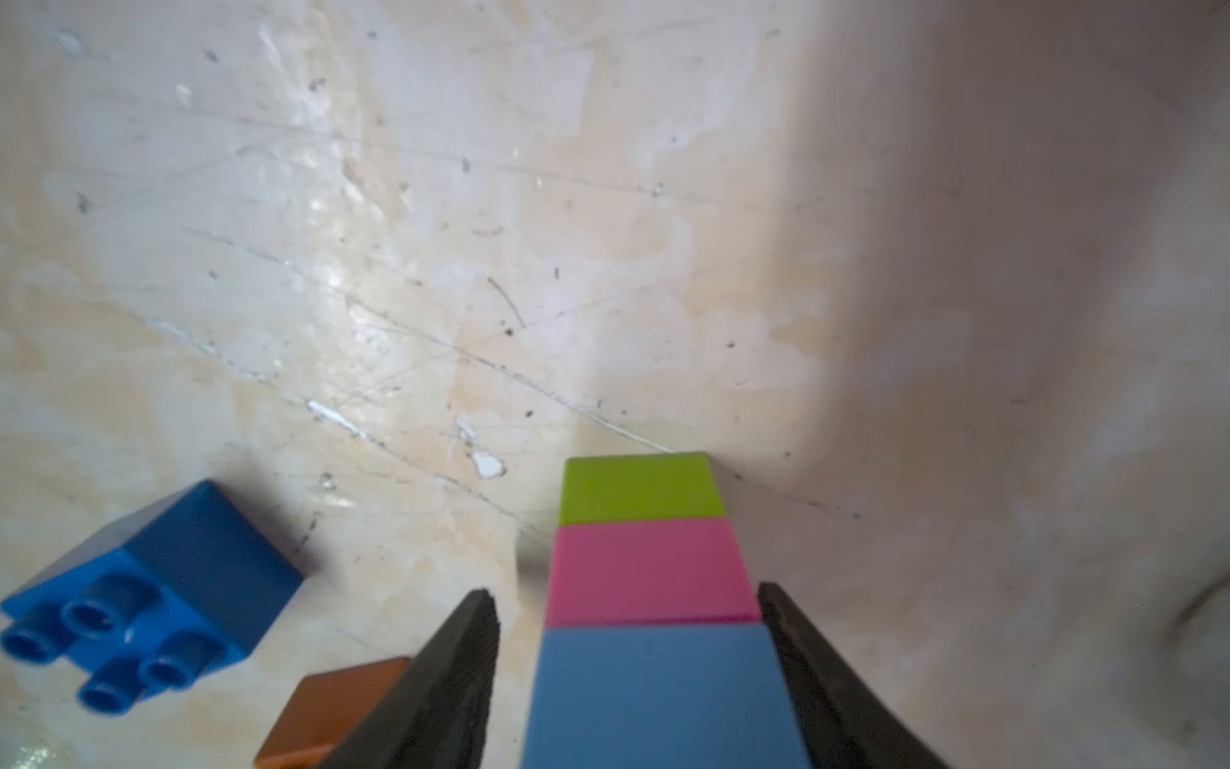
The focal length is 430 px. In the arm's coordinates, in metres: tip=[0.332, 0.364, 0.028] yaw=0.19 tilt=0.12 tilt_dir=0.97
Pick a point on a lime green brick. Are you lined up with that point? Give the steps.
Lime green brick: at (651, 487)
Spot straight below the gripper: (614, 568)
Offset right in the picture ≈ 0.006 m
Offset up in the picture ≈ 0.031 m
Picture right, in the arm's axes = (cos(yaw), sin(yaw)) = (cos(0.19), sin(0.19)) = (0.982, 0.189)
Picture up, in the arm's axes = (-sin(yaw), cos(yaw)) = (-0.189, 0.982)
Move = offset right × picture right + offset up × picture up = 0.006 × (0.982, 0.189) + 0.031 × (-0.189, 0.982) = (0.000, 0.032) m
Target = tip + move = (0.332, 0.364) + (0.000, 0.032) = (0.332, 0.396) m
Length of the move = √(0.000² + 0.032²) = 0.032 m
Lined up (within 0.02 m)? 0.032 ≥ 0.02, so no
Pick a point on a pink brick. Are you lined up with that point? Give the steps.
Pink brick: at (638, 572)
Spot straight below the gripper: (614, 568)
Offset right in the picture ≈ 0.002 m
Offset up in the picture ≈ 0.030 m
Picture right, in the arm's axes = (cos(yaw), sin(yaw)) = (cos(0.19), sin(0.19)) = (0.982, 0.189)
Picture up, in the arm's axes = (-sin(yaw), cos(yaw)) = (-0.189, 0.982)
Move = offset right × picture right + offset up × picture up = 0.002 × (0.982, 0.189) + 0.030 × (-0.189, 0.982) = (-0.004, 0.030) m
Target = tip + move = (0.332, 0.364) + (-0.004, 0.030) = (0.328, 0.394) m
Length of the move = √((-0.004)² + 0.030²) = 0.030 m
Lined up (within 0.02 m)? 0.030 ≥ 0.02, so no
